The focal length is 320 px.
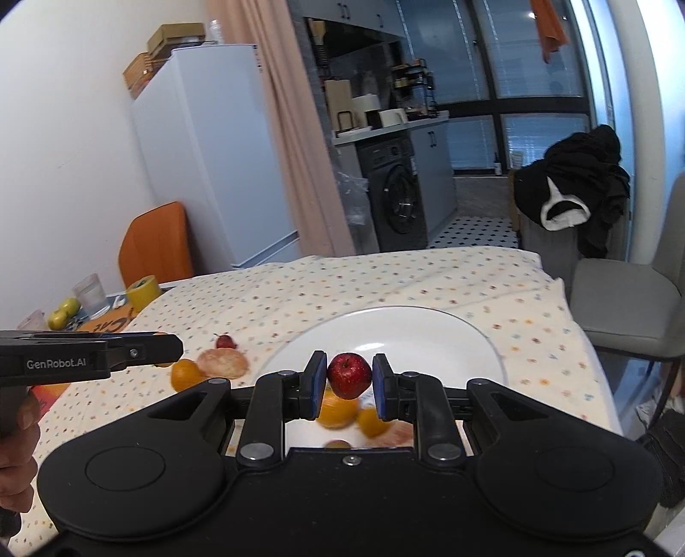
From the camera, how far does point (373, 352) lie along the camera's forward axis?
0.301m

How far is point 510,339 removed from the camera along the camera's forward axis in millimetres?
282

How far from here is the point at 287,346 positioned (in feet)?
0.981

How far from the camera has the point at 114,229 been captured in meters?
1.131

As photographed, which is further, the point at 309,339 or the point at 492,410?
the point at 309,339

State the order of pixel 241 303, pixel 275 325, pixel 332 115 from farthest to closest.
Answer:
pixel 332 115
pixel 241 303
pixel 275 325

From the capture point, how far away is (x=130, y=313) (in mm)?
580

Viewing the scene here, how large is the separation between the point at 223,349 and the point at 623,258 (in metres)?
1.263

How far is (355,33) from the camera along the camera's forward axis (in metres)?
1.590

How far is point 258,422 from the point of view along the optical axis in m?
0.067

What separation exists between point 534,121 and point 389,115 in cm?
123.2

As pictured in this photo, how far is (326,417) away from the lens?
0.745ft

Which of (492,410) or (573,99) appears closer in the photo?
(492,410)

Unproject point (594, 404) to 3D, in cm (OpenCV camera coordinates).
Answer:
(19.1, 9.6, 18.6)

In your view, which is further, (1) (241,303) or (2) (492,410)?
(1) (241,303)

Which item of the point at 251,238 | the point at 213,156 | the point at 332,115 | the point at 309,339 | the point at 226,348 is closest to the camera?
the point at 309,339

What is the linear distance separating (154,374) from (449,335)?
0.372 m

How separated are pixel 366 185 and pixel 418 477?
1.601 metres

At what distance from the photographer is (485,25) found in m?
1.734

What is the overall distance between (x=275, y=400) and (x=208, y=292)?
0.548 meters

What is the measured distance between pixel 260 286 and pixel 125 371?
0.266 meters

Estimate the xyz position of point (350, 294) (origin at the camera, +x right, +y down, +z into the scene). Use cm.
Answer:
(-0.3, 1.5, 44.1)

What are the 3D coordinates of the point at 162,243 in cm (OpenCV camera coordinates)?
(-76.6, -16.2, 111.5)
